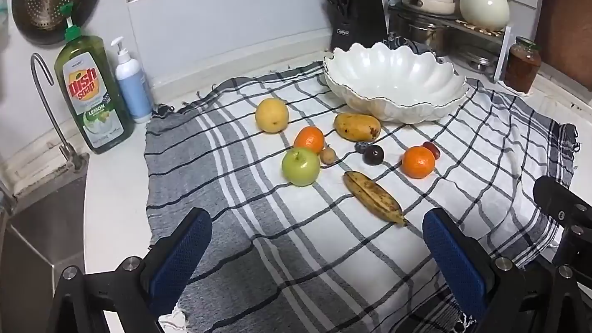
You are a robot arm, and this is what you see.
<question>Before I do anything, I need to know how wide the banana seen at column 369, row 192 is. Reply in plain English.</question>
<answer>Side to side, the width of the banana seen at column 369, row 192 is about 30 mm.</answer>
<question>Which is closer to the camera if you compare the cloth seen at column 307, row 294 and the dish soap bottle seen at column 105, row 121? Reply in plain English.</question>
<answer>Of the cloth seen at column 307, row 294 and the dish soap bottle seen at column 105, row 121, the shallower in depth is the cloth.</answer>
